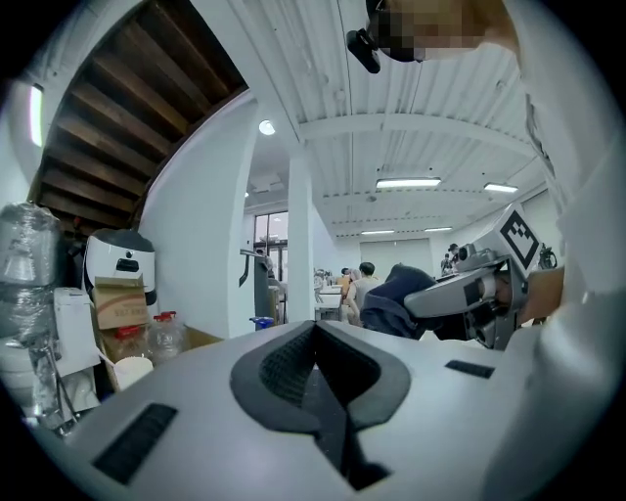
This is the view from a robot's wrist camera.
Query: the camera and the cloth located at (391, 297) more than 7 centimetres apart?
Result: Yes.
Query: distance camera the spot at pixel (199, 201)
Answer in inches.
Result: About 34.9 inches.
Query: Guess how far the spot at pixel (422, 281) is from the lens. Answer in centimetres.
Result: About 13.9 centimetres.
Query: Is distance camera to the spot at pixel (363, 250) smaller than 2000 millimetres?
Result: No.
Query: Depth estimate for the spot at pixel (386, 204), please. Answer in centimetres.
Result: About 346.0 centimetres.
